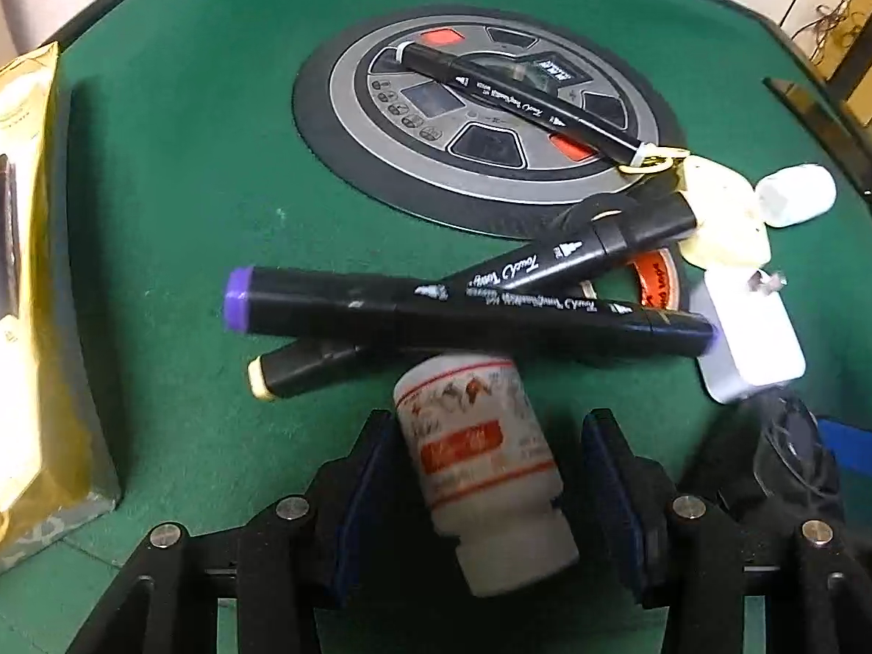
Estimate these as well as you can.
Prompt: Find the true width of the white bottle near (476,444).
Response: 33 mm

